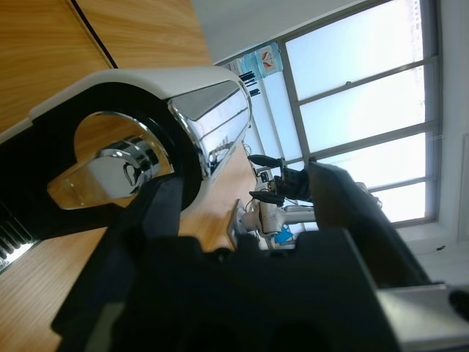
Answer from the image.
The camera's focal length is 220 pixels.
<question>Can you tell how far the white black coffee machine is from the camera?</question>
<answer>approximately 5 in</answer>
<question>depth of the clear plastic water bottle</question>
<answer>approximately 79 in</answer>
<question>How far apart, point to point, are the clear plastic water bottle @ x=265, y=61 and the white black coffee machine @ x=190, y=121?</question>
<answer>approximately 88 in</answer>
